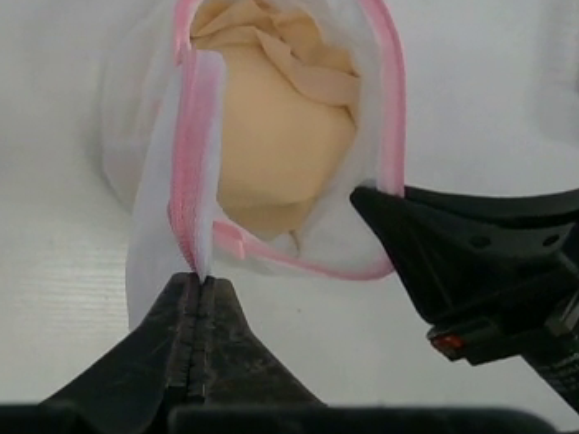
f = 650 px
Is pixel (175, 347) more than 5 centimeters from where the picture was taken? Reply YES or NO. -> YES
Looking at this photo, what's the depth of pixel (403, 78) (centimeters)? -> 32.9
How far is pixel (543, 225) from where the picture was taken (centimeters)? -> 29.8
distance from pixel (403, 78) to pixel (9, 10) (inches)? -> 9.0
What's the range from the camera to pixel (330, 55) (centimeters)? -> 36.1
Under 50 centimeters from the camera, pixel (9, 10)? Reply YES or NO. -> YES
